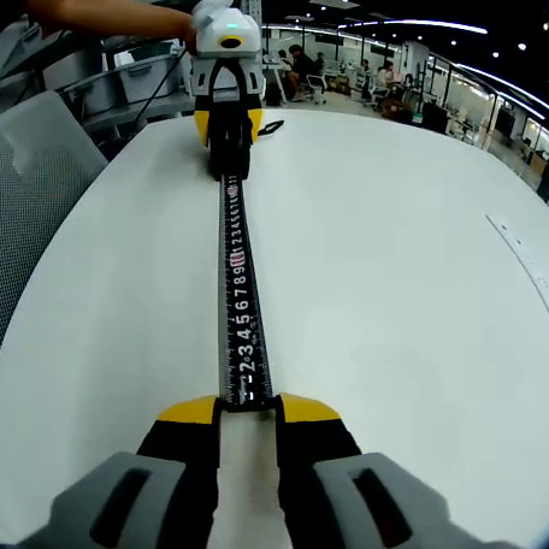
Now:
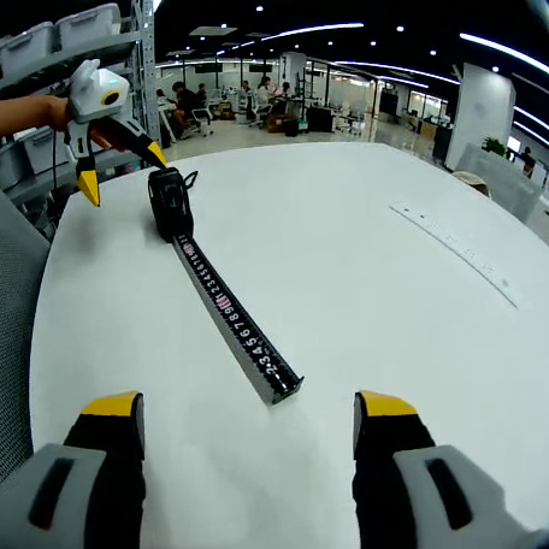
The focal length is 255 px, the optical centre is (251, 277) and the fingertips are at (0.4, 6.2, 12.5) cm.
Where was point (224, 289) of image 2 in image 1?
[246, 243]
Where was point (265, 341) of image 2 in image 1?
[258, 325]
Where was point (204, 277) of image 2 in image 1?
[232, 224]
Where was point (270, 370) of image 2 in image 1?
[245, 366]
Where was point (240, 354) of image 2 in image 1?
[223, 330]
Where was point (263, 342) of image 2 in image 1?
[255, 325]
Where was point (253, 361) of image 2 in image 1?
[230, 346]
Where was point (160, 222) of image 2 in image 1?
[213, 155]
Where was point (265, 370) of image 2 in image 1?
[239, 364]
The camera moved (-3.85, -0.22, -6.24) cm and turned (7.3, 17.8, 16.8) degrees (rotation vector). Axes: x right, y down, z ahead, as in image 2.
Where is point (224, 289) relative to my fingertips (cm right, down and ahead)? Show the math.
In image 1: (246, 243)
Lens distortion: small
Corrected for the turn = (246, 243) rotated by (-7.3, -17.8, -16.8) degrees = (160, 290)
Parallax in x = 160 − 224 = -64 px
Pixels from centre = 160 − 251 = -91 px
Depth = (focal length × move right − pixels from centre × move ahead) ÷ parallax = (255 × (-3.85) − (-91) × (-6.24)) ÷ (-64) = (-981.75 − 567.84) ÷ (-64) = -1549.59 ÷ (-64) = 24.2 cm
Right of the camera = (x − centre x) × depth ÷ focal length = (224 − 251) × 24.2 ÷ 255 = -2.6 cm
Down from the camera = (y − centre y) × depth ÷ focal length = (289 − 277) × 24.2 ÷ 255 = 1.1 cm
Offset = (right, down, depth) − fingertips = (-2.6, 1.1, 24.2) − (0.4, 6.2, 12.5) = (-3.0, -5.1, 11.7) cm
Between the fingers? no
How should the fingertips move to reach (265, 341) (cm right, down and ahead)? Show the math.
In image 1: (258, 325)
Lens distortion: small
Corrected for the turn = (258, 325) rotated by (-7.3, -17.8, -16.8) degrees = (197, 369)
Parallax in x = 197 − 265 = -68 px
Pixels from centre = 197 − 251 = -54 px
Depth = (focal length × move right − pixels from centre × move ahead) ÷ parallax = (255 × (-3.85) − (-54) × (-6.24)) ÷ (-68) = (-981.75 − 336.96) ÷ (-68) = -1318.71 ÷ (-68) = 19.4 cm
Right of the camera = (x − centre x) × depth ÷ focal length = (265 − 251) × 19.4 ÷ 255 = 1.1 cm
Down from the camera = (y − centre y) × depth ÷ focal length = (341 − 277) × 19.4 ÷ 255 = 4.9 cm
Offset = (right, down, depth) − fingertips = (1.1, 4.9, 19.4) − (0.4, 6.2, 12.5) = (0.7, -1.3, 6.9) cm
Between the fingers? no
